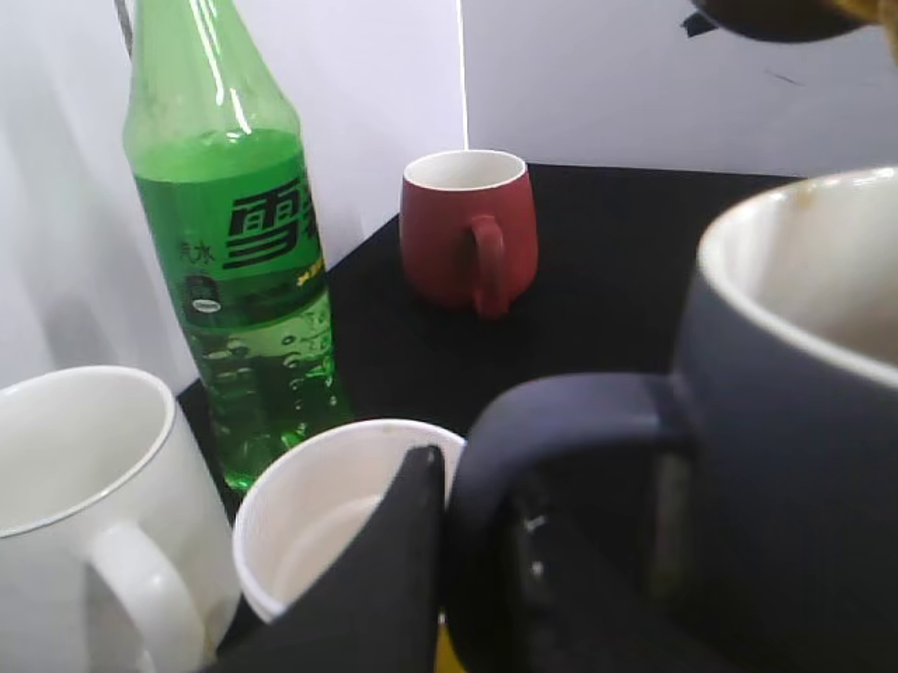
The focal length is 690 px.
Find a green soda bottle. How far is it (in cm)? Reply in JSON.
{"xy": [240, 281], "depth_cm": 25.1}
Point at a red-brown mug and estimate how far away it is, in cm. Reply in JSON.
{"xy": [470, 232], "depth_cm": 41.0}
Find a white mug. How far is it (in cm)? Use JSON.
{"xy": [84, 520], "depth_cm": 19.3}
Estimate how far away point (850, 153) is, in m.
0.596
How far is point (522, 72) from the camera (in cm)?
66.1
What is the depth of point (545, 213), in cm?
56.9
